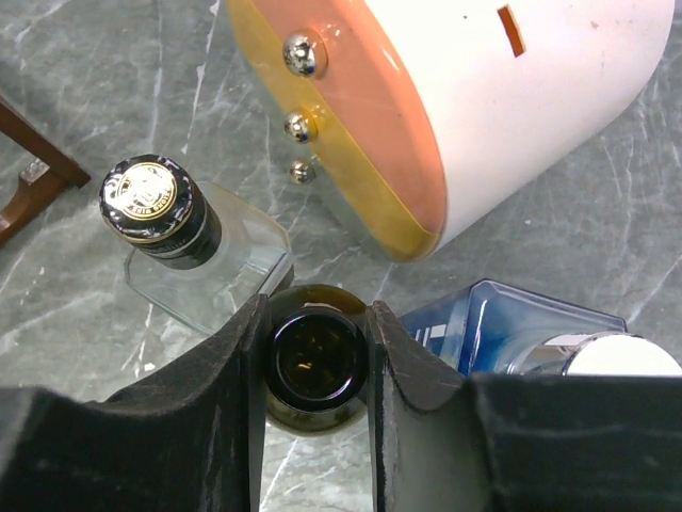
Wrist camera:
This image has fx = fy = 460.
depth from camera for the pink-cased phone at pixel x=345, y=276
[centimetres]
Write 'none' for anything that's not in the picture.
none
Tell me the distance from the viewpoint to pixel x=53, y=28. [centimetres]
45.4 cm
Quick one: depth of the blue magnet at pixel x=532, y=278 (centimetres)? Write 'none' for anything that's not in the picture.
none
